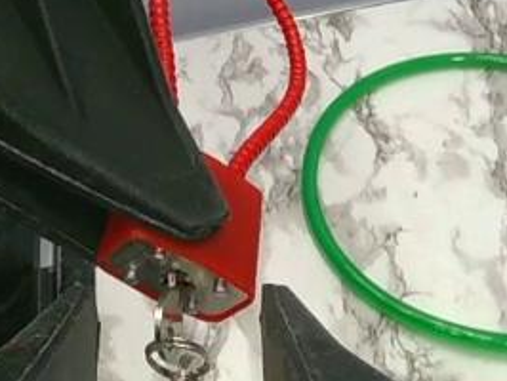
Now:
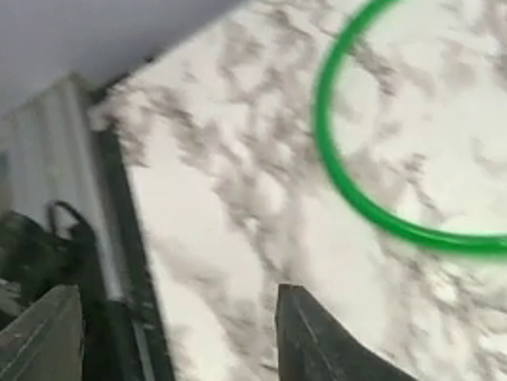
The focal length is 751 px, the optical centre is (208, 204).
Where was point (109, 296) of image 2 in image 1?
[41, 263]
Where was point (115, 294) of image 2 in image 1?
[46, 263]
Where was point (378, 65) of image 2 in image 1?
[378, 130]
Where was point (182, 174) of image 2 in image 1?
hidden
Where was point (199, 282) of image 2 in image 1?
hidden
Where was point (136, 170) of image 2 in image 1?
hidden
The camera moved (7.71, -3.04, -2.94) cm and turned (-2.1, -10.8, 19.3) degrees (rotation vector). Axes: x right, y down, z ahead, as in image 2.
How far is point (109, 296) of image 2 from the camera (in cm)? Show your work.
In image 1: (41, 263)
Lens distortion: small
Without the rotation = (41, 263) rotated by (2.1, 10.8, -19.3) degrees = (206, 262)
Parallax in x = 206 - 109 = 97 px
Pixels from centre = 206 - 208 = -2 px
Depth = (focal length * move right - pixels from centre * move ahead) / parallax = (751 * 7.71 - (-2) * (-2.94)) / 97 = (5790.21 - 5.88) / 97 = 5784.33 / 97 = 59.6 cm
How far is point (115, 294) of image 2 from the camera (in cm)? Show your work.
In image 1: (46, 263)
Lens distortion: small
Without the rotation = (46, 263) rotated by (2.1, 10.8, -19.3) degrees = (211, 261)
Parallax in x = 211 - 115 = 96 px
Pixels from centre = 211 - 208 = 3 px
Depth = (focal length * move right - pixels from centre * move ahead) / parallax = (751 * 7.71 - 3 * (-2.94)) / 96 = (5790.21 - (-8.82)) / 96 = 5799.03 / 96 = 60.4 cm
